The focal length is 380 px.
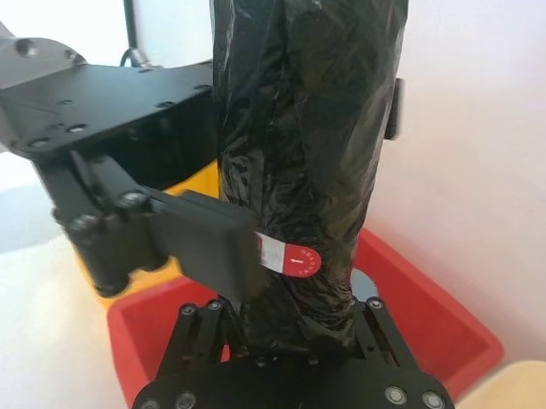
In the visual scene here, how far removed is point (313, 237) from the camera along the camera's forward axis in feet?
0.319

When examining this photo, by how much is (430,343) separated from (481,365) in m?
0.060

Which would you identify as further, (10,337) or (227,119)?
(10,337)

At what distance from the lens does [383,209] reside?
1.300 feet

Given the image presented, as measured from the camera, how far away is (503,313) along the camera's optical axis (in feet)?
1.021

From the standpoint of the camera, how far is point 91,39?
2.651 ft

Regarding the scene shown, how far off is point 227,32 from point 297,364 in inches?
3.61

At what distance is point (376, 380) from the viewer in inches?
4.17

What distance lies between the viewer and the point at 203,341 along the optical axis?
0.420ft

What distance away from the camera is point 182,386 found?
0.105 m

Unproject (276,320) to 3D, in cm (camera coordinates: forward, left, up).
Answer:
(11.4, -0.1, -3.5)

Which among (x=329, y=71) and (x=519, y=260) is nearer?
(x=329, y=71)

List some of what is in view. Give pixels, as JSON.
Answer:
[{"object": "narrow red-and-white label band", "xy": [288, 257]}]

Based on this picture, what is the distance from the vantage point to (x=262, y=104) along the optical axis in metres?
0.085

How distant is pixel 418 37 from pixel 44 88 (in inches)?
11.15

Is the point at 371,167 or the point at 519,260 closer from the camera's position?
the point at 371,167

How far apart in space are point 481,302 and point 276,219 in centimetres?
30.2

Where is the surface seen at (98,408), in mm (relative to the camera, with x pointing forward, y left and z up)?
(281, 133, -156)
